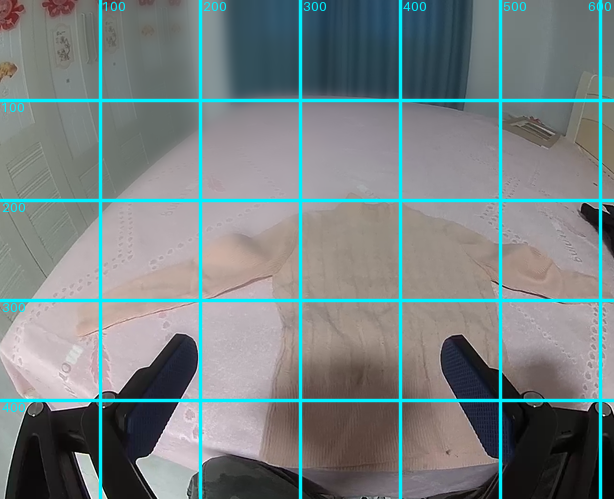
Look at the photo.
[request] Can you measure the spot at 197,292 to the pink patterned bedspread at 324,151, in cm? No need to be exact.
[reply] 58 cm
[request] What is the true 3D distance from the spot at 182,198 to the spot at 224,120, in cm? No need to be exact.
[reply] 71 cm
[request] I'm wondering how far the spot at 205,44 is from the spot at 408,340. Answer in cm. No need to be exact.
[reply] 255 cm
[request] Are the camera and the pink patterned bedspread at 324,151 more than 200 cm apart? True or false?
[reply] false
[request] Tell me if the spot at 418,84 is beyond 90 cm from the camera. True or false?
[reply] true
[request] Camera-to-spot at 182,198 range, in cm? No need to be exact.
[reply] 66 cm
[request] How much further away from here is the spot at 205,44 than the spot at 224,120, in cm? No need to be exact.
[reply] 67 cm
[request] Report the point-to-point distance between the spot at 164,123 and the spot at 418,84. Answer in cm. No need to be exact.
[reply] 188 cm
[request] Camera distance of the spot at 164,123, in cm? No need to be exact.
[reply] 182 cm
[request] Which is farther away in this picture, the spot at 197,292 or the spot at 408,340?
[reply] the spot at 197,292
